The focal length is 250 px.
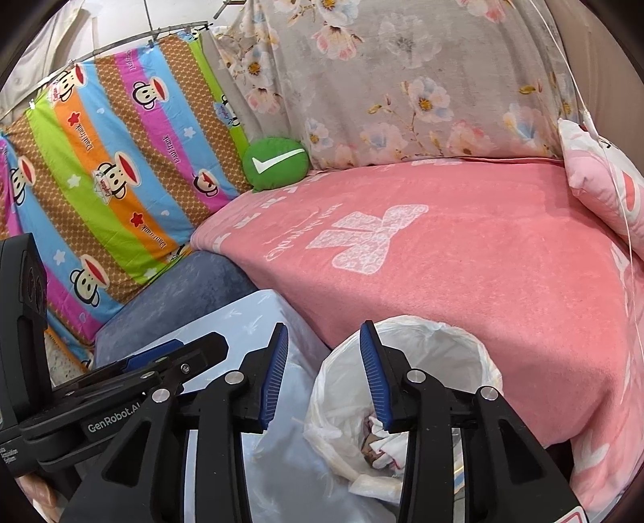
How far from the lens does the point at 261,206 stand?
100.5 cm

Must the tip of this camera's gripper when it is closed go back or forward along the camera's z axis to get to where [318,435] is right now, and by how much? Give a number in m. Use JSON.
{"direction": "forward", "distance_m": 0.117}

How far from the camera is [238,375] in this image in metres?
0.079

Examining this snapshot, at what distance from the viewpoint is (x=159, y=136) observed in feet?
2.677

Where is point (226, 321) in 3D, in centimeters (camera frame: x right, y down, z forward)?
(-22.0, 11.5, 52.9)

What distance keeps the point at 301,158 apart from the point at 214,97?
0.591 m

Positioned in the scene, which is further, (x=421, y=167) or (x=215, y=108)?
(x=215, y=108)

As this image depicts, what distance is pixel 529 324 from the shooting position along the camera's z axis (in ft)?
0.767

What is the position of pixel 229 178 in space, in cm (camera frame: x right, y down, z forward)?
(-49.1, -48.0, 117.3)

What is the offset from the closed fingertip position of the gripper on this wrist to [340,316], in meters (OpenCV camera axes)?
(0.032, 0.053, 0.351)

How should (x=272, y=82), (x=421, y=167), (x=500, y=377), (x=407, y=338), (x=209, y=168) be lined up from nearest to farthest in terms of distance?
(x=500, y=377) < (x=407, y=338) < (x=421, y=167) < (x=272, y=82) < (x=209, y=168)

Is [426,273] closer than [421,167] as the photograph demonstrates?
Yes

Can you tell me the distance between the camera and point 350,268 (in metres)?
0.459

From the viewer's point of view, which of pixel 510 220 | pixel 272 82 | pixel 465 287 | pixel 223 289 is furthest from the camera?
pixel 272 82

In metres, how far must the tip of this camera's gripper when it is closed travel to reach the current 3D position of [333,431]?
0.199

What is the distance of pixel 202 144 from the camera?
999 mm

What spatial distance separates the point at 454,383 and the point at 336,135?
103.7cm

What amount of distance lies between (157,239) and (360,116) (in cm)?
101.9

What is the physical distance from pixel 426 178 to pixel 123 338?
112.9 centimetres

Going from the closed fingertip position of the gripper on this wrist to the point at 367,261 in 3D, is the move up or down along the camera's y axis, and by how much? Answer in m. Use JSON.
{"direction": "up", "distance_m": 0.053}

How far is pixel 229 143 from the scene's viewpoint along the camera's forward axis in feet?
3.671

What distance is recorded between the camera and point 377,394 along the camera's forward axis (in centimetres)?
8.3

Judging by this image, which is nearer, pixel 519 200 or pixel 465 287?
pixel 465 287

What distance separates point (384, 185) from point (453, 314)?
54.5 cm

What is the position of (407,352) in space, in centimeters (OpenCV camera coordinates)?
(13.6, 13.2, 37.4)

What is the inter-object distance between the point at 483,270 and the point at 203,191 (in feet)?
3.863

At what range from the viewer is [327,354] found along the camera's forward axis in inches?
22.06
